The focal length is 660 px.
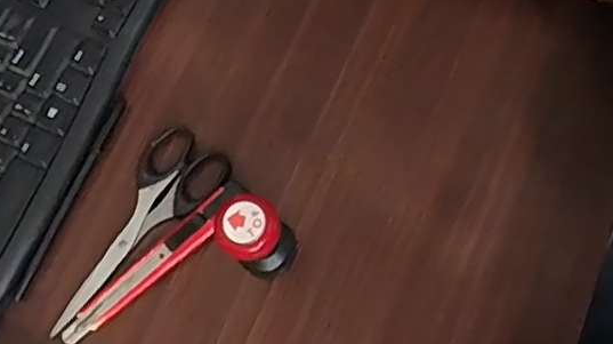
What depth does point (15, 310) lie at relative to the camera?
1.394 ft

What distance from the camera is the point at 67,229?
1.464 feet

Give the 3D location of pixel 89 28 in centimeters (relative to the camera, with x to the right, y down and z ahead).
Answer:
(-15.2, -10.1, 46.5)

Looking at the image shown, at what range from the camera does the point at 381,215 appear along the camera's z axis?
42.7cm

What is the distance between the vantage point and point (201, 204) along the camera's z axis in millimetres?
426

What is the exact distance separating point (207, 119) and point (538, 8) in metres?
0.243

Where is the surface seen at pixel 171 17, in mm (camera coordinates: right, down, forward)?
(-97, -111, 475)

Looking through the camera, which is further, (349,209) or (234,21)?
(234,21)

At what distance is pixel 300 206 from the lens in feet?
1.408

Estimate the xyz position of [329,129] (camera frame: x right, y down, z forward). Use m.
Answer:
(0.016, -0.029, 0.453)

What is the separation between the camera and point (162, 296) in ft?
1.370

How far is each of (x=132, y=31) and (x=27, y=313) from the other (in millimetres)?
202

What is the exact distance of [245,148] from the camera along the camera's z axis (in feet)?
1.469

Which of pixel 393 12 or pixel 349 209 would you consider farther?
pixel 393 12

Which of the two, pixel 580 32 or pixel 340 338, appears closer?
pixel 340 338

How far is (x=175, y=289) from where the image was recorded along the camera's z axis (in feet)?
1.369

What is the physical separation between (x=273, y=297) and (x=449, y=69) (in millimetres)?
198

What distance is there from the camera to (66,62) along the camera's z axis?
457 millimetres

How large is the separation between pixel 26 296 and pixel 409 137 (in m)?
0.272

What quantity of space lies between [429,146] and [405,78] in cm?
5.4

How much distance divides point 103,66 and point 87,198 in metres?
0.092
